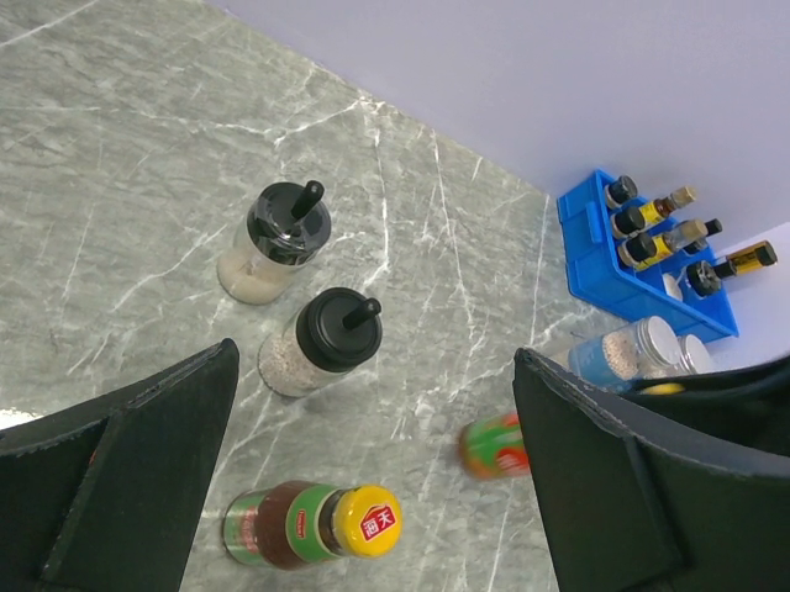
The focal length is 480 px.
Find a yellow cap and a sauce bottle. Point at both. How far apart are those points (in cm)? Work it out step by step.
Yellow cap: pixel (368, 518), depth ≈ 22.8 cm
Sauce bottle: pixel (294, 524), depth ≈ 26.1 cm
Offset across the image ≈ 4.6 cm
Depth offset = 26.1 − 22.8 = 3.3 cm
Straight-line distance = √(offset across the image² + depth offset²) = √(4.6² + 3.3²) = 5.7 cm
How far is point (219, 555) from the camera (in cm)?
35.4
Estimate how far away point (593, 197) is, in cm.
75.1
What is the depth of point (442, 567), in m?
0.448
